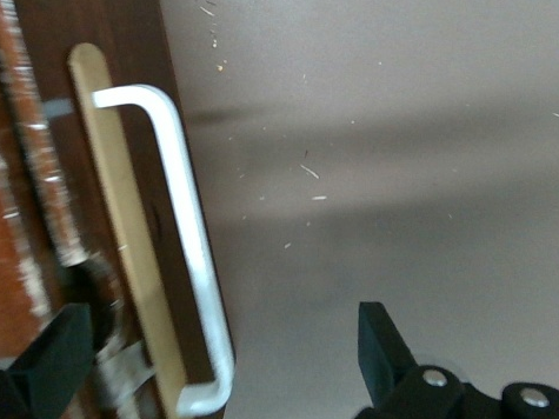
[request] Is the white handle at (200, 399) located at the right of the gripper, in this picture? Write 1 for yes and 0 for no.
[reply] 0
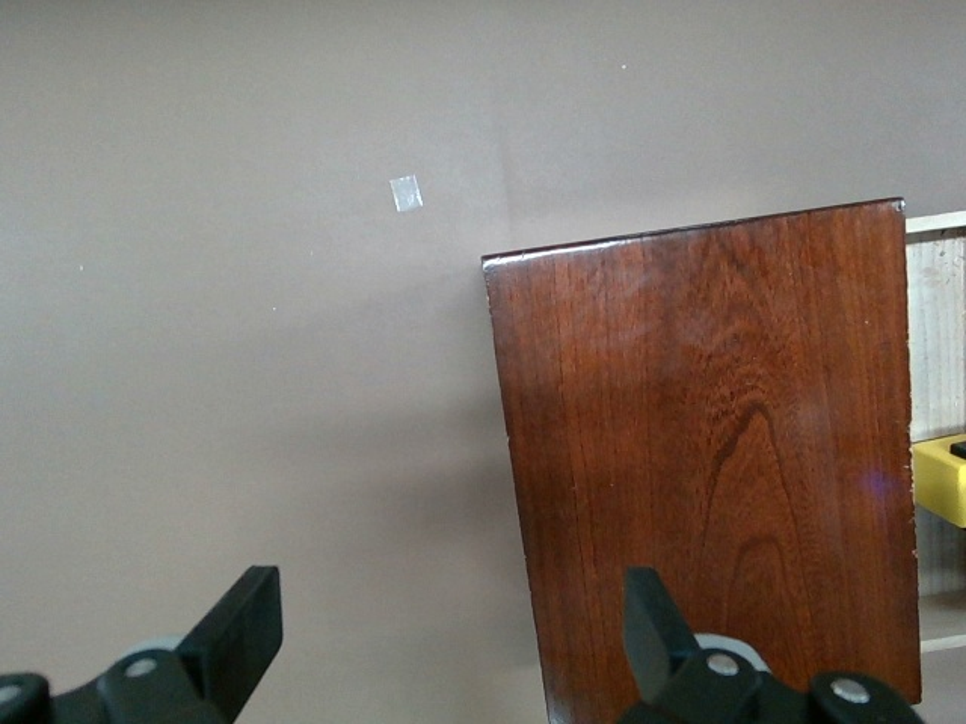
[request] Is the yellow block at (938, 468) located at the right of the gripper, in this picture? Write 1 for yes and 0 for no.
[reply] 1
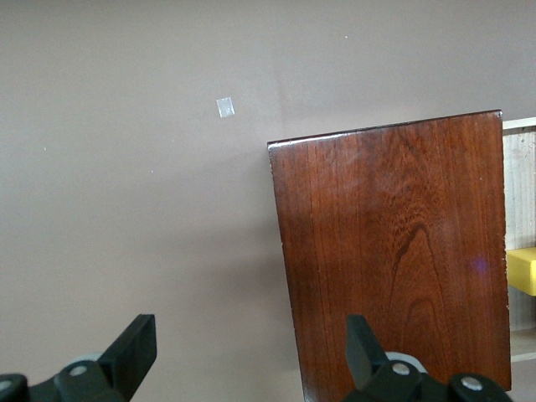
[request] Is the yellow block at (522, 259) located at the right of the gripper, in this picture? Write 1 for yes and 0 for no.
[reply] 1
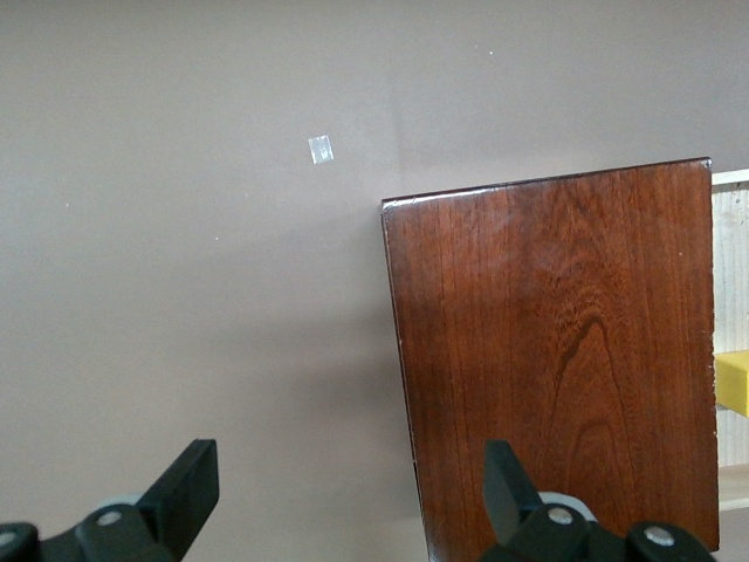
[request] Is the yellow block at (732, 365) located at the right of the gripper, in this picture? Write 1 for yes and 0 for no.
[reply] 1
